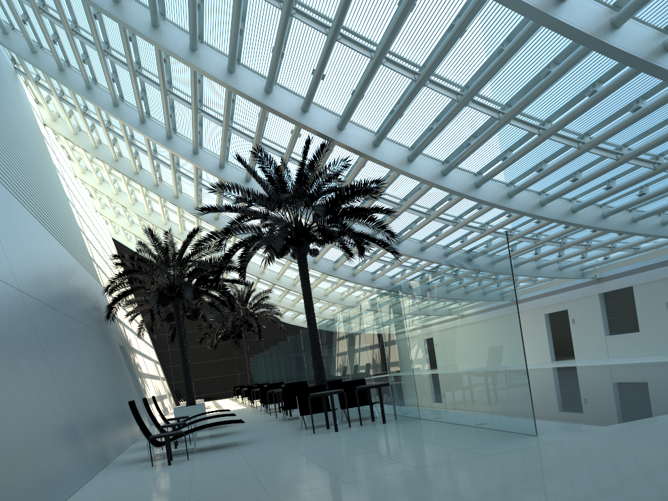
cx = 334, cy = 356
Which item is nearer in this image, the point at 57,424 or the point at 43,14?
the point at 57,424

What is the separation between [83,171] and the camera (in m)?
29.6

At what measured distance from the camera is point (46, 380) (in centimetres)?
881

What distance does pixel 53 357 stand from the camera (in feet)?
32.4

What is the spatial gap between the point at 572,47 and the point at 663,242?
1098 centimetres

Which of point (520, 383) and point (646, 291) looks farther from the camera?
point (646, 291)

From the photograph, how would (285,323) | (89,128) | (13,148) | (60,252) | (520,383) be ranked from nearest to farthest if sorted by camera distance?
1. (520,383)
2. (13,148)
3. (60,252)
4. (89,128)
5. (285,323)

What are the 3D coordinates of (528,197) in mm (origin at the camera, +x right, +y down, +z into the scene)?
(5132, -4205, 15040)

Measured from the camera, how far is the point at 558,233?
17.5m

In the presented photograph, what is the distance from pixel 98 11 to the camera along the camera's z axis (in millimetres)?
14397

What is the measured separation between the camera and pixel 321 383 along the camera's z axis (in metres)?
14.0

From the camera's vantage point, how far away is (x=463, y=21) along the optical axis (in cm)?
933

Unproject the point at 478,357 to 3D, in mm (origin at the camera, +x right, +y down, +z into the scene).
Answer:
(2139, 12, 8420)

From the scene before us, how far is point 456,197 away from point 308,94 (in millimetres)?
5112

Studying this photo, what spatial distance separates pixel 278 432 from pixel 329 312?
26.9 m

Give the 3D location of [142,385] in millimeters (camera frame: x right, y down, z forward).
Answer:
(-7792, 1201, 23147)

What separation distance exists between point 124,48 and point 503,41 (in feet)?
32.6

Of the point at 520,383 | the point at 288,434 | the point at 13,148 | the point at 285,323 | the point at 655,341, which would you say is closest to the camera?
the point at 520,383

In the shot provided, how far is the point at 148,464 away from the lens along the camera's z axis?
33.2 feet

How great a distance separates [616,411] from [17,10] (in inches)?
735

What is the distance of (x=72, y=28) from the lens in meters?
15.6

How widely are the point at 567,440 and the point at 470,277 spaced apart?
2.81 meters

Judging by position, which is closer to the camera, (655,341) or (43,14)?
(43,14)
